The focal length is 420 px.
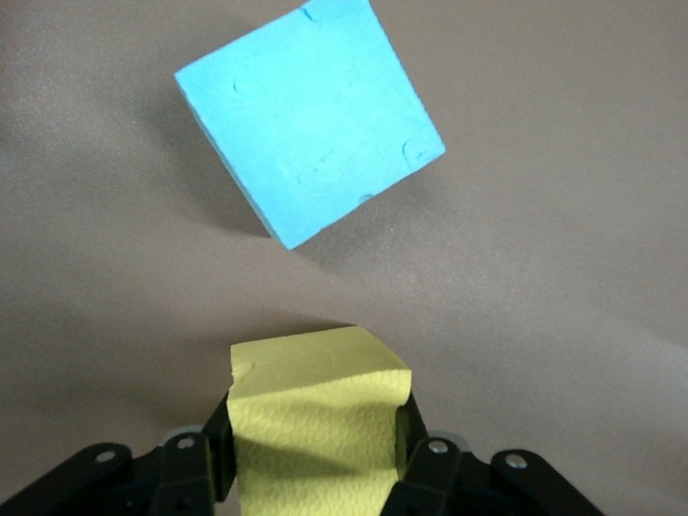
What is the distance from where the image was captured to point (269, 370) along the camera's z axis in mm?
145

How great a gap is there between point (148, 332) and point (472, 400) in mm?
158

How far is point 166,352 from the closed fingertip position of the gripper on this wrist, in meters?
0.071

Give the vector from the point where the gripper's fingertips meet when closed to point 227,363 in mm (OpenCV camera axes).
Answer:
(-42, -18, 17)

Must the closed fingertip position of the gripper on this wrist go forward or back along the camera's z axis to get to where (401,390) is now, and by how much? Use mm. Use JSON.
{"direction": "back", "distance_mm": 28}

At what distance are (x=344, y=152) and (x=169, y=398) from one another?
129 mm

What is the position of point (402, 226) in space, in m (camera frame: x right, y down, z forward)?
(0.026, -0.017, 0.195)

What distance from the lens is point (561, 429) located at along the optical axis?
0.230m

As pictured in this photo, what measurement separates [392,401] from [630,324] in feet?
0.579

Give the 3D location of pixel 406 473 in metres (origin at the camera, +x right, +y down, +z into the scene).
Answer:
(0.014, 0.051, 0.100)

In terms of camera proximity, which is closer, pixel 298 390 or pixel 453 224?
pixel 298 390

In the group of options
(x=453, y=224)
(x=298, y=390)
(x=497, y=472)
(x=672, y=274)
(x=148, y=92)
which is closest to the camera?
(x=497, y=472)

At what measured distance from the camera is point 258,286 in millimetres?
182

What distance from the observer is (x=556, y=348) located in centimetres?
22.4

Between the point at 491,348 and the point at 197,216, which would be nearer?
the point at 197,216

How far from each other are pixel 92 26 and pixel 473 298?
19.9 centimetres

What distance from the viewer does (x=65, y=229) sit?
6.34 inches

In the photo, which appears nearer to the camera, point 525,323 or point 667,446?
point 525,323

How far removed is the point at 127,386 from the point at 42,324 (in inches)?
1.60

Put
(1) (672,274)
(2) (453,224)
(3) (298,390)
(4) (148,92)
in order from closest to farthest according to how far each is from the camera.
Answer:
(3) (298,390) < (4) (148,92) < (2) (453,224) < (1) (672,274)

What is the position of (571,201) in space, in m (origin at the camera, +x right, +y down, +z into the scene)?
(0.117, -0.032, 0.216)

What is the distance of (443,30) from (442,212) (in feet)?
0.273

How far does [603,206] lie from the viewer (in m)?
0.222

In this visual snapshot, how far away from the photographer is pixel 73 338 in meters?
0.166

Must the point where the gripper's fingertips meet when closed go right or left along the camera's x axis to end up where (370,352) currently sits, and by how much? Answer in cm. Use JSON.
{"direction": "right", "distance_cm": 1.9}

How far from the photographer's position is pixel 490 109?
20.0cm

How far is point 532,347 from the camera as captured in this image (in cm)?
22.0
